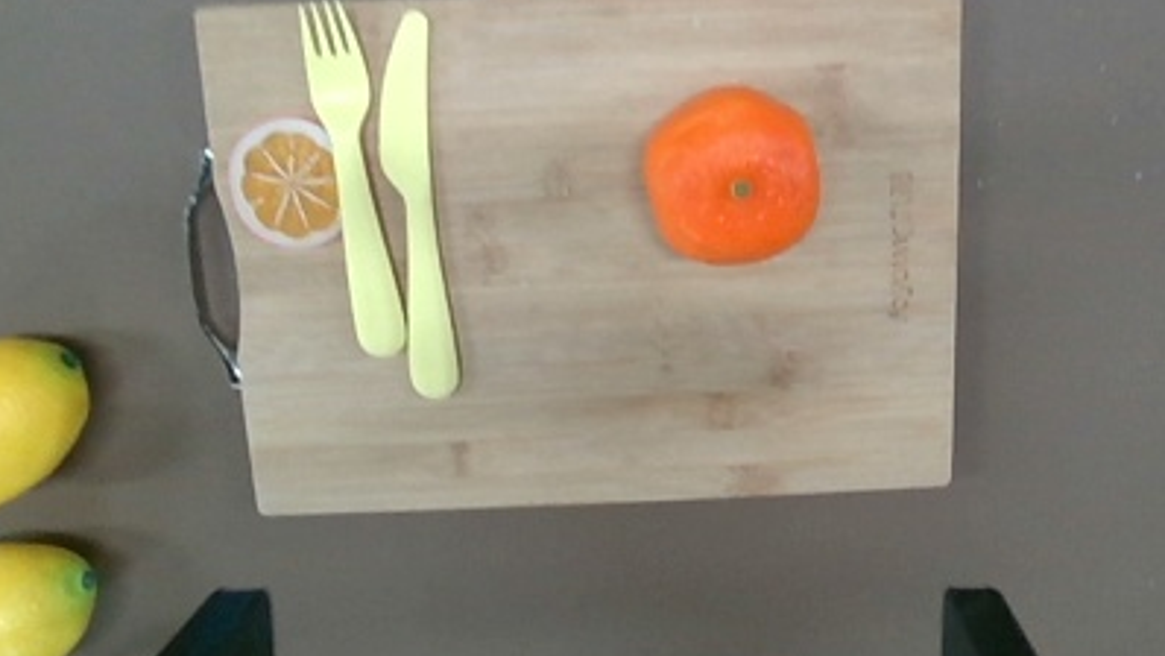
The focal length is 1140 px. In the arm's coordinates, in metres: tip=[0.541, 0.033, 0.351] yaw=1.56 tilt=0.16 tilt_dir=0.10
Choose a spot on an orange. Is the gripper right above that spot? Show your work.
Orange: at (736, 180)
Spot straight below the gripper: (642, 153)
Offset right in the picture: about 0.037 m
Offset up in the picture: about -0.007 m
Picture right, in the arm's axes = (cos(yaw), sin(yaw)) = (cos(1.56), sin(1.56)) = (0.011, 1.000)
Picture up, in the arm's axes = (-sin(yaw), cos(yaw)) = (-1.000, 0.011)
Move = offset right * picture right + offset up * picture up = 0.037 * (0.011, 1.000) + (-0.007) * (-1.000, 0.011) = (0.007, 0.037) m
New position = tip + move = (0.541, 0.033) + (0.007, 0.037) = (0.548, 0.070) m
Distance to move = sqrt(0.007^2 + 0.037^2) = 0.038 m
Lined up (within 0.02 m)? 0.038 >= 0.02, so no
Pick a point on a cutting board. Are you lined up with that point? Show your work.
Cutting board: at (636, 370)
Spot straight below the gripper: (642, 153)
Offset right in the picture: about -0.007 m
Offset up in the picture: about -0.110 m
Picture right, in the arm's axes = (cos(yaw), sin(yaw)) = (cos(1.56), sin(1.56)) = (0.011, 1.000)
Picture up, in the arm's axes = (-sin(yaw), cos(yaw)) = (-1.000, 0.011)
Move = offset right * picture right + offset up * picture up = -0.007 * (0.011, 1.000) + (-0.110) * (-1.000, 0.011) = (0.110, -0.008) m
New position = tip + move = (0.541, 0.033) + (0.110, -0.008) = (0.651, 0.025) m
Distance to move = sqrt(0.110^2 + (-0.008)^2) = 0.110 m
Lined up (within 0.02 m)? 0.110 >= 0.02, so no
